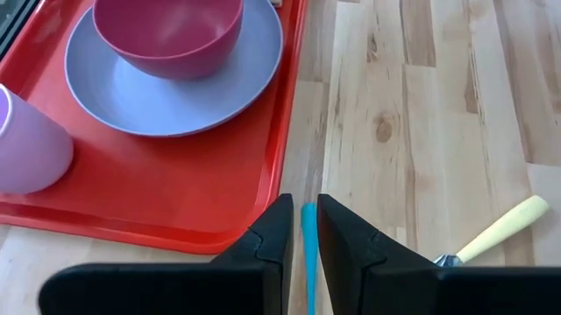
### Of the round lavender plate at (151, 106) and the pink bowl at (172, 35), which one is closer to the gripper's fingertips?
the round lavender plate

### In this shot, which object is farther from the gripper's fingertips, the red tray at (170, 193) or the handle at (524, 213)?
the handle

